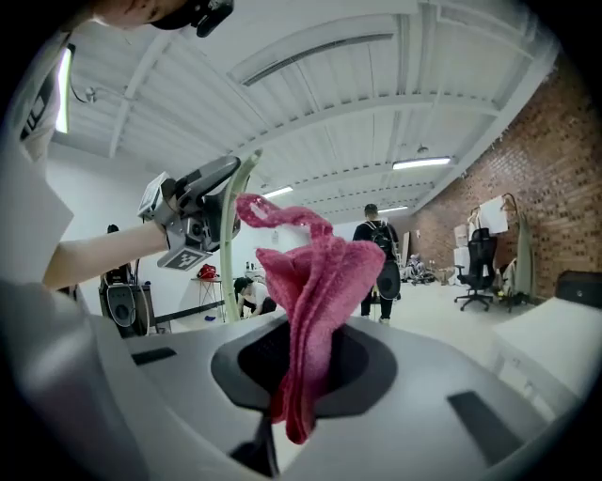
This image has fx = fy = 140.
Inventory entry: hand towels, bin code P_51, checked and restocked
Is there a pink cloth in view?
Yes, a pink cloth is in the middle of the view.
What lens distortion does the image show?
Fisheye, with dark corners
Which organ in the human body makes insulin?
The pancreas
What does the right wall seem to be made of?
Brick
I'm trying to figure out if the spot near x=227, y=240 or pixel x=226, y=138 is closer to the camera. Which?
spot near x=227, y=240
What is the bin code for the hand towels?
P_51
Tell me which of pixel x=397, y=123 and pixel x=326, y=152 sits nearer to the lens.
pixel x=397, y=123
